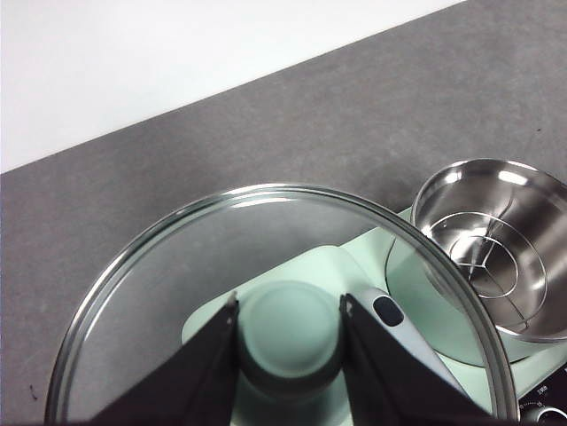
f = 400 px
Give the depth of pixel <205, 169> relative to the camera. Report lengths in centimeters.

Roughly 51.6 centimeters from the viewpoint.

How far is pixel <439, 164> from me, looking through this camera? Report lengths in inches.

It's 20.9 inches away.

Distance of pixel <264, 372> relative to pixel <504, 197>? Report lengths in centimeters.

34.3 centimeters or so.

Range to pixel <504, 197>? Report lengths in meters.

The camera is 0.371 meters from pixel <504, 197>.

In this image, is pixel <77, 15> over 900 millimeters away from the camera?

no

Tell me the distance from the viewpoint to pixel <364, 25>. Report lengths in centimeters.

Somewhere near 64.8 centimeters.

